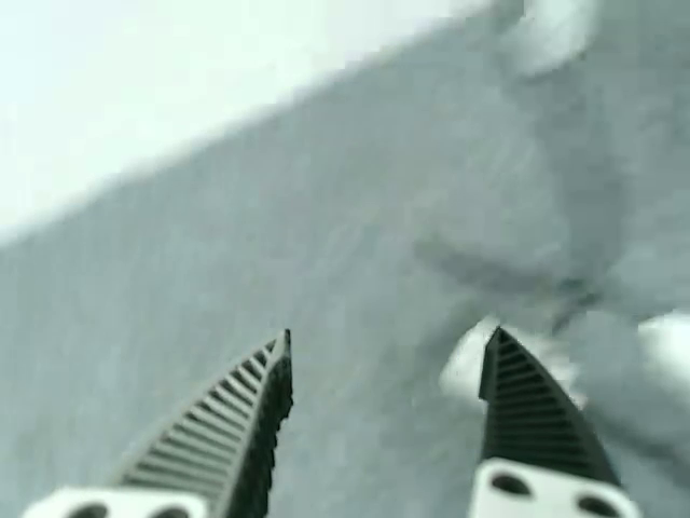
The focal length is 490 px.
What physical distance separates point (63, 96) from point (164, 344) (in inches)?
7.78

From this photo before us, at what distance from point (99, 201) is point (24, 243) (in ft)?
0.245

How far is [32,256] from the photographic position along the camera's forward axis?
1.345 ft

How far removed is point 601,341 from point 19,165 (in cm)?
42.2

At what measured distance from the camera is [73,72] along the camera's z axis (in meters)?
0.347

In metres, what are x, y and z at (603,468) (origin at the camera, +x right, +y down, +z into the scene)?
(0.042, 0.034, 0.078)

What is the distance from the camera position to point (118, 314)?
0.349 meters

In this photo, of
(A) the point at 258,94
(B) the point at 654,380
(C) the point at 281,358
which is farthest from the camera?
(A) the point at 258,94

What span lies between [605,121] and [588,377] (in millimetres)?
177

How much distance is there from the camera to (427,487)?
235mm

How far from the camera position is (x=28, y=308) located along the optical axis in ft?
1.241

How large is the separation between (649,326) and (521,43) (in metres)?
0.215

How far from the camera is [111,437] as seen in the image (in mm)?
297

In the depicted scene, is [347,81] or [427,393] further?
[347,81]

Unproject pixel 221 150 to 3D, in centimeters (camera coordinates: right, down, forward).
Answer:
(-10.3, -9.3, 41.5)

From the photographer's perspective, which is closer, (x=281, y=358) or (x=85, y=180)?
(x=281, y=358)

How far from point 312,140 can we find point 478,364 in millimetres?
230

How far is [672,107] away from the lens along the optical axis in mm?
313

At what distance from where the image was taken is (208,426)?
9.0 cm

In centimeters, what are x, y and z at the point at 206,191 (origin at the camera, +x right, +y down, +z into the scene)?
(-11.0, -5.5, 39.3)

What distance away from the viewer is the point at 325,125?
1.301 ft

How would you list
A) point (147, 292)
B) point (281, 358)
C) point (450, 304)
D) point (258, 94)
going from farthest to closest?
1. point (258, 94)
2. point (147, 292)
3. point (450, 304)
4. point (281, 358)

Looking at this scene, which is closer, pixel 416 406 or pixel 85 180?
pixel 416 406
